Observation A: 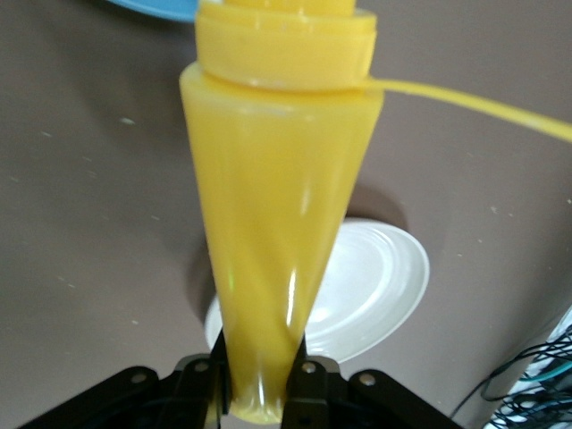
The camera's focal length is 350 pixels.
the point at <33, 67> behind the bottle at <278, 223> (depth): 2.9 cm.
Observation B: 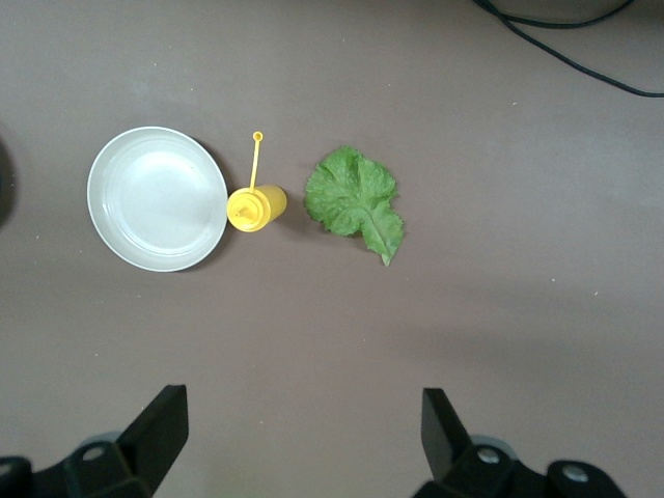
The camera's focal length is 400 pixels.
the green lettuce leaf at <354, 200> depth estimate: 54.8 cm.
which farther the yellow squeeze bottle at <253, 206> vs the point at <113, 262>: The point at <113, 262>.
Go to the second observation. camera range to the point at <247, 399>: 62.4 cm.
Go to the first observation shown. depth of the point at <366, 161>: 24.4 cm.
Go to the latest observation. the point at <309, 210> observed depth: 55.9 cm.
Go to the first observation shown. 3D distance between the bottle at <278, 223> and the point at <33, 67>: 13.5 cm.
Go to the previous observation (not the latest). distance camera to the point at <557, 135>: 28.6 cm.
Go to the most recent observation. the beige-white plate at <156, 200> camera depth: 56.6 cm.
